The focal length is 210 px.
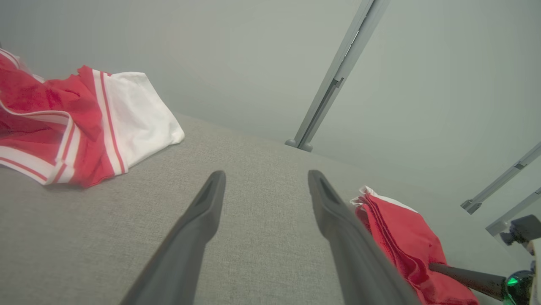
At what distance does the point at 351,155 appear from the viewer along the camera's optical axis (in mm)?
855

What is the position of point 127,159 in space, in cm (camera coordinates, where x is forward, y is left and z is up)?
(25.2, 17.2, -1.5)

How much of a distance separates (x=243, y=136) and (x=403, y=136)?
2.259 ft

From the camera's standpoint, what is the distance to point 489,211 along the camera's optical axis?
0.943m

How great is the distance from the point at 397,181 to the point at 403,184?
2.3 cm

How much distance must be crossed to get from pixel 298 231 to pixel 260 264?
6.8 centimetres

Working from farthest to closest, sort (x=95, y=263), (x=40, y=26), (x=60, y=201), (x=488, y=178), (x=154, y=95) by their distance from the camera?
(x=488, y=178)
(x=40, y=26)
(x=154, y=95)
(x=60, y=201)
(x=95, y=263)

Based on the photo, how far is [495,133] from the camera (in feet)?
2.629

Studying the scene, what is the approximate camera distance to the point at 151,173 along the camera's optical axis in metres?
0.258

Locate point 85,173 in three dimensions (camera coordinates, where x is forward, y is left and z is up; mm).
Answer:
(211, 189, -27)

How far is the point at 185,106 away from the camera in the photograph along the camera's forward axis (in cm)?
69.8

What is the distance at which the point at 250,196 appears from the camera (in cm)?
28.3

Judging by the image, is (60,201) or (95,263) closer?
(95,263)

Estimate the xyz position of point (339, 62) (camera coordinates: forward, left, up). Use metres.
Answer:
(0.652, -0.221, 0.267)

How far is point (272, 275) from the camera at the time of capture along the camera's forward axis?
8.19 inches

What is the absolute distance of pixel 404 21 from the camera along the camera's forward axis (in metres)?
0.598

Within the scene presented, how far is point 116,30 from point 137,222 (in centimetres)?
61.1

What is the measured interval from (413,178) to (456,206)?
39.4 centimetres

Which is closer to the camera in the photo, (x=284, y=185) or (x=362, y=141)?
(x=284, y=185)

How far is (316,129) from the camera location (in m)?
0.785

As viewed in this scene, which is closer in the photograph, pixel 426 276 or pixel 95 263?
pixel 95 263

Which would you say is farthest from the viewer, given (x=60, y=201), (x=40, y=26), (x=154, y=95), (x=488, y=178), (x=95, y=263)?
(x=488, y=178)

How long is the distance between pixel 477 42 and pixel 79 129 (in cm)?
101.5
